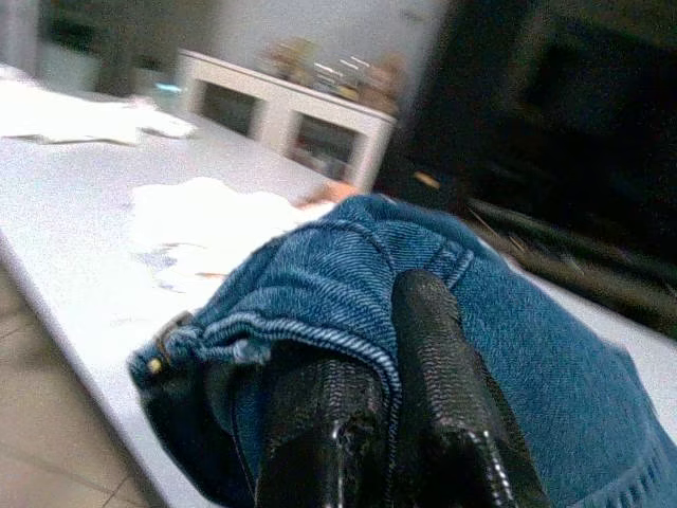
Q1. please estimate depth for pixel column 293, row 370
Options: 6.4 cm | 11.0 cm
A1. 6.4 cm

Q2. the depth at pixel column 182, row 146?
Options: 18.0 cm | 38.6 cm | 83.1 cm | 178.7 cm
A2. 83.1 cm

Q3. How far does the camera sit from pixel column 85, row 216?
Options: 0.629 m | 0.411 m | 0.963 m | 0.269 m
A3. 0.411 m

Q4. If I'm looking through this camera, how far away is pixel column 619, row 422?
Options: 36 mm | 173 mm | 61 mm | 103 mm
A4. 103 mm

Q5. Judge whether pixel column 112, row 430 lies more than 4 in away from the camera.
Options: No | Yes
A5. Yes

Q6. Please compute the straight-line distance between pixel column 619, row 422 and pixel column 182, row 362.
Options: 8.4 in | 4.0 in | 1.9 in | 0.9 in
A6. 4.0 in

